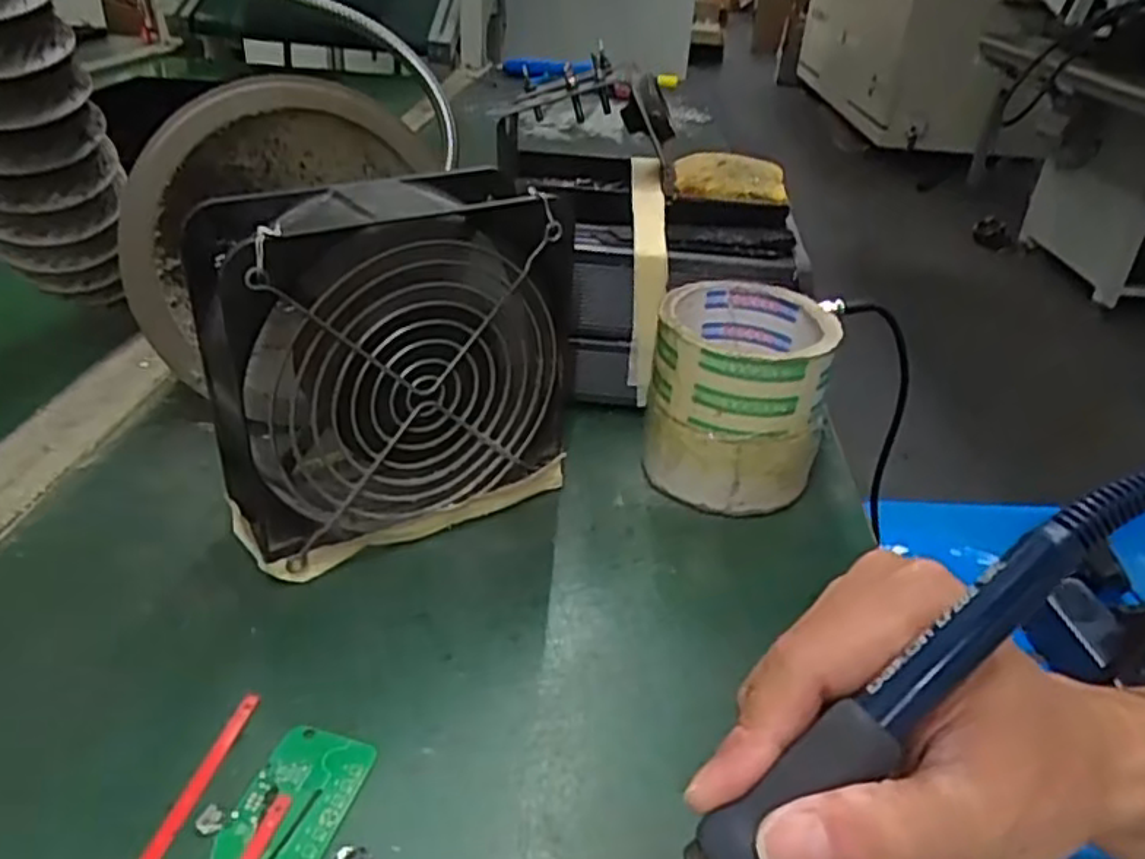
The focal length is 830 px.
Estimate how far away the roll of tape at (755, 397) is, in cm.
43.1
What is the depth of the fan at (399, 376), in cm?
36.7
